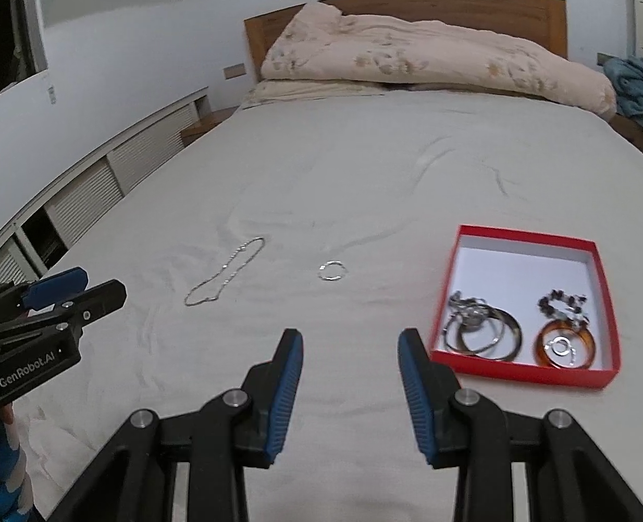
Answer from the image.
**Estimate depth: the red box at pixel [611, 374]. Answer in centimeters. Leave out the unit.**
19.4

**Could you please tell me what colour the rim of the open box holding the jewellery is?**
The rim of the box is red.

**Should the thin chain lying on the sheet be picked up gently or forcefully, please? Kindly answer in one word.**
Gently

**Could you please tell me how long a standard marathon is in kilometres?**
About 42.2 kilometres

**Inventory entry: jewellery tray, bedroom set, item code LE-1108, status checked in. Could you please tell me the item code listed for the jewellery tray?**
The item code is LE-1108.

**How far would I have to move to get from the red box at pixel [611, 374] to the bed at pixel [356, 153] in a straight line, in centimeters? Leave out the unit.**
68.8

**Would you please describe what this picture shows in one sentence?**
Black gripper jaws with blue pads reach over a bed with a pale sheet, where a chain and a ring lie beside an open box of jewellery.

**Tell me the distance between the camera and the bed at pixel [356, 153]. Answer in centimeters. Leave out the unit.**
74.0

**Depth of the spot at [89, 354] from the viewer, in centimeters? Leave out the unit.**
40.6

